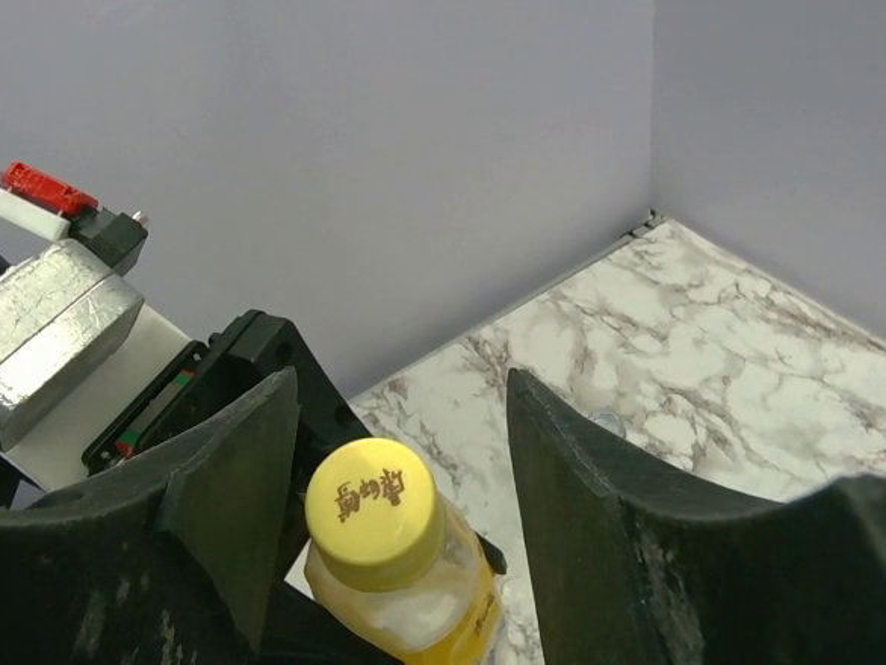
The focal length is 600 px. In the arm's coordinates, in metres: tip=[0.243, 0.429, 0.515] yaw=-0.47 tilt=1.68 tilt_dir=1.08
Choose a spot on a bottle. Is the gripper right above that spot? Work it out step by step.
Bottle: at (396, 566)
Where the gripper would land: below the image
Error right in the image ≈ -0.001 m
Error up in the image ≈ -0.045 m (measured parallel to the ground, though from here the point appears above the landing spot)
Image right, in the arm's axes = (cos(yaw), sin(yaw)) = (cos(-0.47), sin(-0.47)) = (0.892, -0.453)
Image up, in the arm's axes = (-sin(yaw), cos(yaw)) = (0.453, 0.892)
Move = error right * image right + error up * image up = -0.001 * (0.892, -0.453) + (-0.045) * (0.453, 0.892) = (-0.021, -0.040) m
Target = tip + move = (0.243, 0.429) + (-0.021, -0.040) = (0.222, 0.389) m
Distance to move = sqrt((-0.021)^2 + (-0.040)^2) = 0.045 m
Lined up (within 0.02 m)? 0.045 >= 0.02, so no
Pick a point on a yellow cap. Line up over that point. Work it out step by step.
Yellow cap: at (374, 507)
Where the gripper would land: below the image
Error right in the image ≈ -0.003 m
Error up in the image ≈ -0.036 m (measured parallel to the ground, though from here the point appears above the landing spot)
Image right, in the arm's axes = (cos(yaw), sin(yaw)) = (cos(-0.47), sin(-0.47)) = (0.892, -0.453)
Image up, in the arm's axes = (-sin(yaw), cos(yaw)) = (0.453, 0.892)
Move = error right * image right + error up * image up = -0.003 * (0.892, -0.453) + (-0.036) * (0.453, 0.892) = (-0.019, -0.031) m
Target = tip + move = (0.243, 0.429) + (-0.019, -0.031) = (0.224, 0.398) m
Distance to move = sqrt((-0.019)^2 + (-0.031)^2) = 0.036 m
Lined up before moving (within 0.02 m)? 0.036 >= 0.02, so no
